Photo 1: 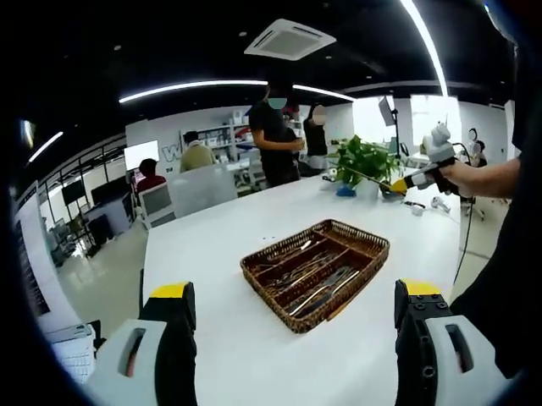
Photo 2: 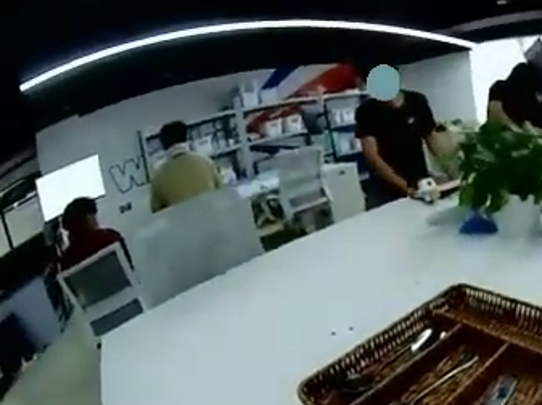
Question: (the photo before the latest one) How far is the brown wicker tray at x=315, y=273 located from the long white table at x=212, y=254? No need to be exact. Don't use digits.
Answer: thirty-eight centimetres

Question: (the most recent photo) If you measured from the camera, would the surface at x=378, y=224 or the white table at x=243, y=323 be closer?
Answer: the white table at x=243, y=323

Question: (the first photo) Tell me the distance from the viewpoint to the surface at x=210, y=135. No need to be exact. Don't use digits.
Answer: four hundred sixty-two centimetres

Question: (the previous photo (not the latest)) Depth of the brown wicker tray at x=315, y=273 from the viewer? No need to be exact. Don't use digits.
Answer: forty centimetres

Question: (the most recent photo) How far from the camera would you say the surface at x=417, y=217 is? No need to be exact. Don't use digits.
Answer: one hundred ten centimetres

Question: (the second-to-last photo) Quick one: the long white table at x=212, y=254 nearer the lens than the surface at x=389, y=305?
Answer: no

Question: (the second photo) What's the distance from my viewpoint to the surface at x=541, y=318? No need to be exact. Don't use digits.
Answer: thirty-six centimetres

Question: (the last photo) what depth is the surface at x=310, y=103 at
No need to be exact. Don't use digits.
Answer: five hundred thirty-five centimetres

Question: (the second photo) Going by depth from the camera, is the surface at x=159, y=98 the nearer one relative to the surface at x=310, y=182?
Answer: no

